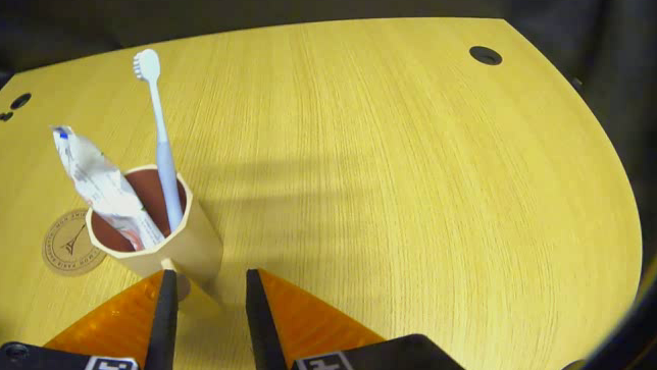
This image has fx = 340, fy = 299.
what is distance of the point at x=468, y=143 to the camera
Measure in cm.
Approximately 31.5 centimetres.
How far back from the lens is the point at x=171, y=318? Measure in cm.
Approximately 10.1 centimetres.
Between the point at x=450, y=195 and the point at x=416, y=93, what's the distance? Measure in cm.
They're about 15.1 centimetres apart.
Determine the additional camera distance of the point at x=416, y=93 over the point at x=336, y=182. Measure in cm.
The gap is 7.3 centimetres.
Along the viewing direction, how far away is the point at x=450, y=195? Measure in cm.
It's 27.9 centimetres away.
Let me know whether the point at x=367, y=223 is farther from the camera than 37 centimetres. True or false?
False
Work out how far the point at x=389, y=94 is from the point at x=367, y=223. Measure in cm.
approx 18.2 centimetres
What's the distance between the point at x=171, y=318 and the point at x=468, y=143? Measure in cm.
Somewhere around 30.8 centimetres.
